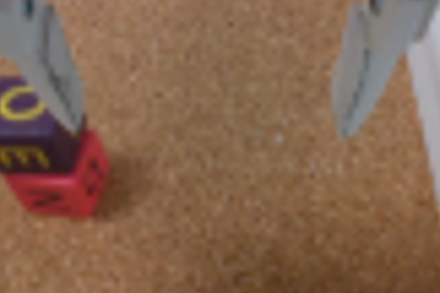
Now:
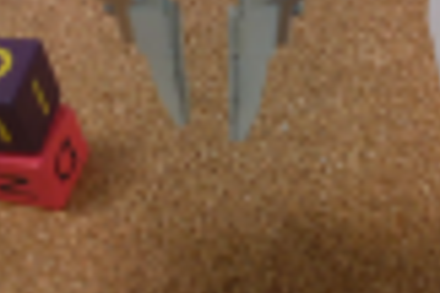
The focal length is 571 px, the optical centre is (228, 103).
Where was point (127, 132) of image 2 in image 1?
[142, 147]
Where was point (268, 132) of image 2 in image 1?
[266, 143]
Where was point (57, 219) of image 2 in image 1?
[86, 228]
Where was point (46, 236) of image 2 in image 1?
[78, 241]
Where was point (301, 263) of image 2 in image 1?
[297, 257]
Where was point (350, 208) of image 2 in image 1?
[338, 209]
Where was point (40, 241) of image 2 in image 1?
[74, 246]
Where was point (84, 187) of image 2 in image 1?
[107, 197]
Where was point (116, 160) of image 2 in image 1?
[134, 172]
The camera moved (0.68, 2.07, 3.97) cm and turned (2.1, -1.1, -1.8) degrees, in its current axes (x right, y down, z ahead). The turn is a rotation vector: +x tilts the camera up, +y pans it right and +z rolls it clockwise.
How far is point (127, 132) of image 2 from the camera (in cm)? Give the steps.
In image 1: (142, 147)
Lens distortion: small
With the camera's turn undone = (142, 147) rotated by (-2.1, 1.1, 1.8) degrees = (151, 165)
Shift in y = 165 - 132 = 33 px
Pixels from centre = 165 - 103 = 62 px
Depth = (focal length * move down - pixels from centre * move ahead) / shift = (571 * 2.07 - 62 * 3.97) / 33 = (1181.97 - 246.14) / 33 = 935.83 / 33 = 28.4 cm
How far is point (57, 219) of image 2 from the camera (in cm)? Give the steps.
In image 1: (86, 228)
Lens distortion: small
With the camera's turn undone = (86, 228) rotated by (-2.1, 1.1, 1.8) degrees = (92, 245)
Shift in x = 92 - 57 = 35 px
Pixels from centre = 92 - 228 = -136 px
Depth = (focal length * move right - pixels from centre * move ahead) / shift = (571 * 0.68 - (-136) * 3.97) / 35 = (388.28 - (-539.92)) / 35 = 928.2 / 35 = 26.5 cm
